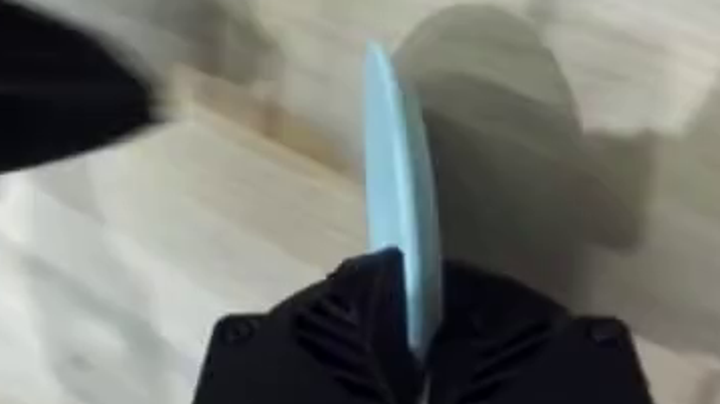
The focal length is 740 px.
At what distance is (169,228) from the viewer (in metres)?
0.349

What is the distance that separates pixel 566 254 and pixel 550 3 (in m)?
0.081

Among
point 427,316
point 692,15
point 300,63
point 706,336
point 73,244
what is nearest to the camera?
point 427,316

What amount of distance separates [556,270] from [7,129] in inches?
6.76

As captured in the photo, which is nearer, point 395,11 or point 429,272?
point 429,272

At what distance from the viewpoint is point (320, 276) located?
0.305 meters

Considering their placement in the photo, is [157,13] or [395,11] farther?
[157,13]

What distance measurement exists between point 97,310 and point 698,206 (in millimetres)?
320

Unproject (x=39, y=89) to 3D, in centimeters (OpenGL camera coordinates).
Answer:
(-9.0, 3.2, -21.6)

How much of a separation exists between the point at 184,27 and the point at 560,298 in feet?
0.582

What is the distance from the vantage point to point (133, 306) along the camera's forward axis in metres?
0.389

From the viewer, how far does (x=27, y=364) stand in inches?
18.95

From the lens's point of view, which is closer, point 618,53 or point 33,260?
point 618,53

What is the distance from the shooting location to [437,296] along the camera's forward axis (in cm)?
16.5

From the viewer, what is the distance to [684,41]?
19.4 centimetres

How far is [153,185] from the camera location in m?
0.343

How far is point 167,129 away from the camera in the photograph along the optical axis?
1.060ft

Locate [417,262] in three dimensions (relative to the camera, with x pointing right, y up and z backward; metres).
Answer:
(0.013, -0.014, -0.167)

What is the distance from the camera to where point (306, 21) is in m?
0.262

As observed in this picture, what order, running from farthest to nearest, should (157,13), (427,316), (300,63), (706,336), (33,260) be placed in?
1. (33,260)
2. (157,13)
3. (300,63)
4. (706,336)
5. (427,316)

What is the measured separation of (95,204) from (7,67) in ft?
0.528

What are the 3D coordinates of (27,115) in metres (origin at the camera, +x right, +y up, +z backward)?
(-0.093, 0.024, -0.216)

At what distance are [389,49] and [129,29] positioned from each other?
0.126 m
